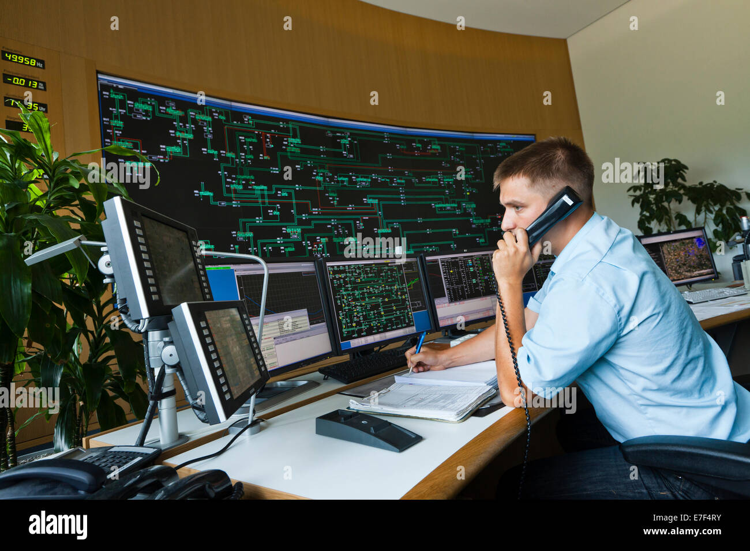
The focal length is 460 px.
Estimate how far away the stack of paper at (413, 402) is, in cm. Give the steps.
Edge pixels: (349, 399), (483, 403)
True size across the view: about 33.9 cm
Apparent size = sqrt((483 - 349)^2 + (403 - 399)^2) = 134 px
Distance = focal length * true size / apparent size = 460 * 33.9 / 134 = 116.4 cm
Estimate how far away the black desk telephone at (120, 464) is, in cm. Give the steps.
Edge pixels: (80, 460), (160, 448)
True size across the view: about 15.9 cm
Apparent size = sqrt((160 - 80)^2 + (460 - 448)^2) = 81 px
Distance = focal length * true size / apparent size = 460 * 15.9 / 81 = 90.3 cm
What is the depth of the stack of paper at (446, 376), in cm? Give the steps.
Edge pixels: (394, 376), (496, 376)
True size across the view: about 31.0 cm
Apparent size = 496 - 394 = 102 px
Distance = focal length * true size / apparent size = 460 * 31.0 / 102 = 139.8 cm
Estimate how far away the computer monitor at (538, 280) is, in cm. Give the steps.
Edge pixels: (552, 255), (524, 305)
True size across the view: about 30.5 cm
Apparent size = sqrt((552 - 524)^2 + (305 - 255)^2) = 57 px
Distance = focal length * true size / apparent size = 460 * 30.5 / 57 = 246.1 cm
